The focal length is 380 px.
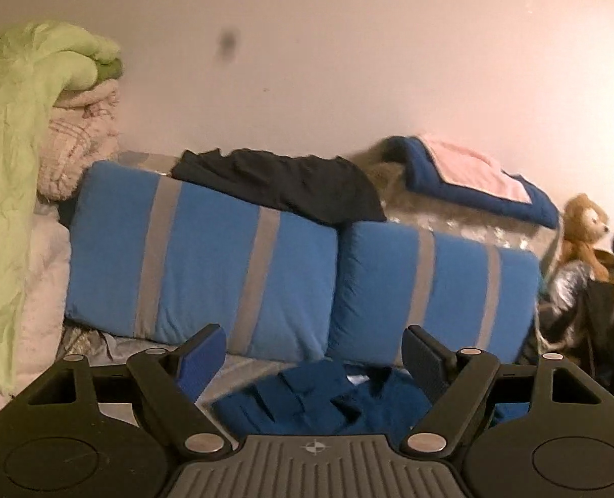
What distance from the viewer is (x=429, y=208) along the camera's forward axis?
885mm

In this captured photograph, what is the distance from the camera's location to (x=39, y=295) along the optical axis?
47.9 centimetres

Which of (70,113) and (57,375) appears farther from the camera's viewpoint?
(70,113)

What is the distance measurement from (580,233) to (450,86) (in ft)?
2.19

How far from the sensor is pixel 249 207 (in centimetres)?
70.5

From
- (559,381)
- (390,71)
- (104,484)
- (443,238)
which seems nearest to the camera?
(104,484)

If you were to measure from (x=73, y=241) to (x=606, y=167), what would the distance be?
1771 millimetres

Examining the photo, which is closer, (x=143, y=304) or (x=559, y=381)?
(x=559, y=381)

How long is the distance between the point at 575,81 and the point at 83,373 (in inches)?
60.15

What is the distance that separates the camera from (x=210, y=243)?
66.9 cm

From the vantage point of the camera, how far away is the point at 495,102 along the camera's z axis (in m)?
0.99

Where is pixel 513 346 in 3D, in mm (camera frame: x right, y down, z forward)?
(547, 262, 851)

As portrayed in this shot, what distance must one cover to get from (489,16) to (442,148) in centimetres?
51.7

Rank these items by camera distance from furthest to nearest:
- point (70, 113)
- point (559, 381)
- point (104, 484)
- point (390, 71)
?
point (390, 71) → point (70, 113) → point (559, 381) → point (104, 484)

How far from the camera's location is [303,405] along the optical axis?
1.977 feet

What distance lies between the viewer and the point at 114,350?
621mm

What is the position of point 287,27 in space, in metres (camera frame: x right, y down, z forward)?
(-0.056, -0.590, 0.863)

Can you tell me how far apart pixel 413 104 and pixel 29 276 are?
1.00 metres

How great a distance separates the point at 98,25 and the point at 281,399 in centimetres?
105.3

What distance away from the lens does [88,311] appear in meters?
0.60

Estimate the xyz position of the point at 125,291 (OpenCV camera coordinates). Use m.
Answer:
(-0.330, 0.079, 0.616)

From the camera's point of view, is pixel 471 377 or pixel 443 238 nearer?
pixel 471 377

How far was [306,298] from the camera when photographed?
739mm
